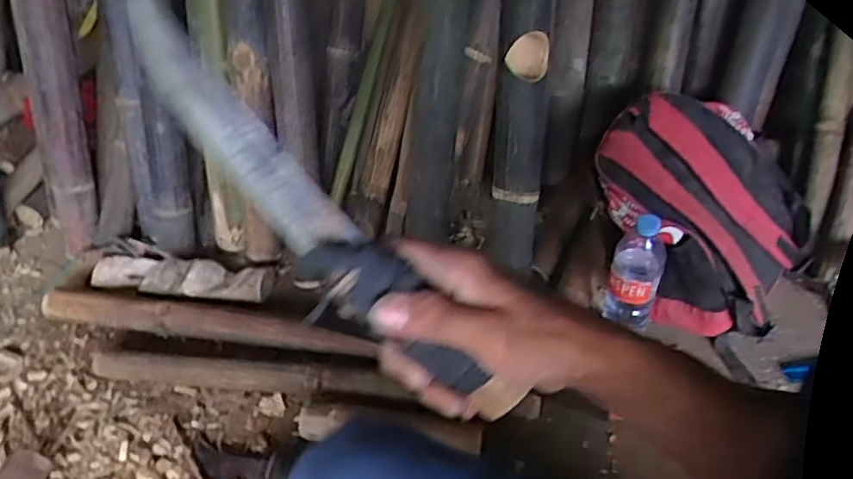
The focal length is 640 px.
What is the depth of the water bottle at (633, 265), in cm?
92.7
